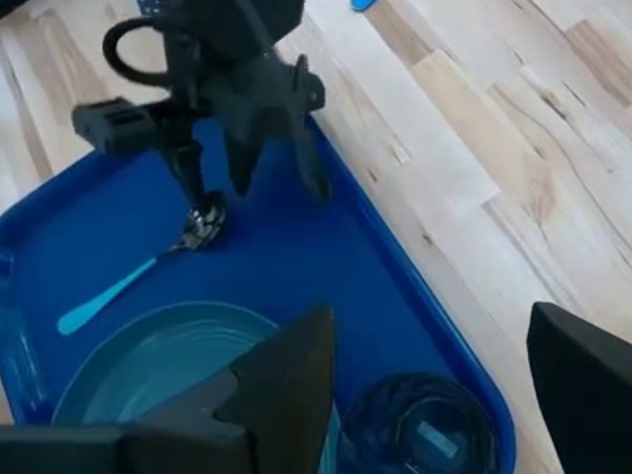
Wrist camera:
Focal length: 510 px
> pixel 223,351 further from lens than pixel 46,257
no
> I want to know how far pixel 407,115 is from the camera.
0.462m
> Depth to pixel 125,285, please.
0.498m
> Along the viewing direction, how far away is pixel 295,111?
0.352m
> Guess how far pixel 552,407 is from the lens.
0.088m
